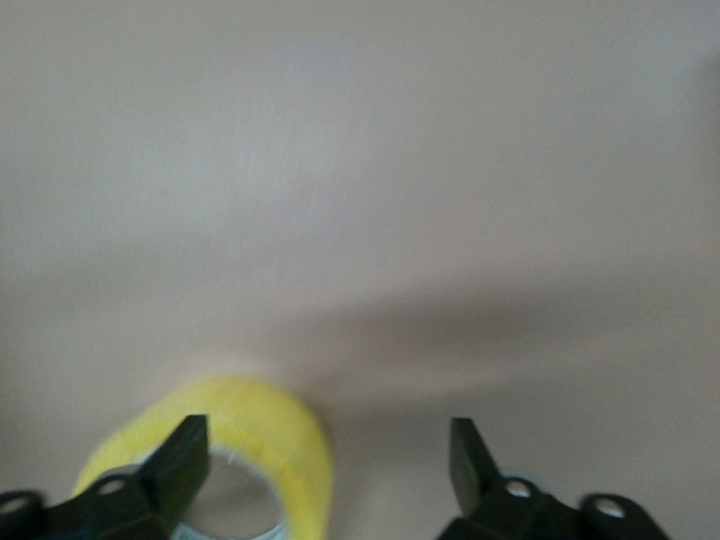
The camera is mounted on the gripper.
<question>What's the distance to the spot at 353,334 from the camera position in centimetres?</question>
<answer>I'd estimate 23.7cm.</answer>
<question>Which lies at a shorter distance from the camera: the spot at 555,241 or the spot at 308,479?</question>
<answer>The spot at 308,479 is the nearer one.</answer>
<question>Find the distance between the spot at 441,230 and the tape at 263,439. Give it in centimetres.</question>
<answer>Looks like 13.5cm.</answer>
